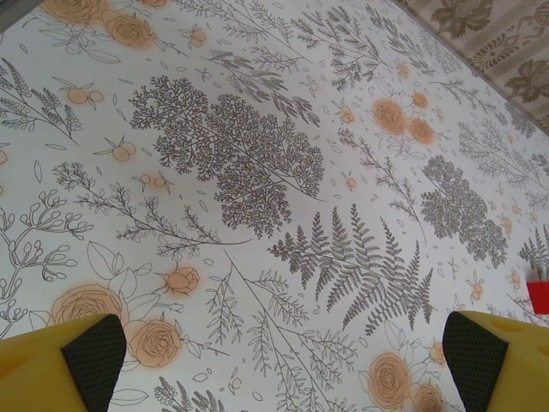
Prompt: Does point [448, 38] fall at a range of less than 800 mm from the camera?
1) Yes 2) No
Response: 1

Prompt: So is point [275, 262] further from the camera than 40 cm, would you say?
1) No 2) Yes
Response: 1

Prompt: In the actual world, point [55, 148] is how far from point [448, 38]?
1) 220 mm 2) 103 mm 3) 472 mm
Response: 3

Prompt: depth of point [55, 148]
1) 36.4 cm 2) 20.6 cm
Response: 2

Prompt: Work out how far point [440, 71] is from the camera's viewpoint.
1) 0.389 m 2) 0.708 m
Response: 1

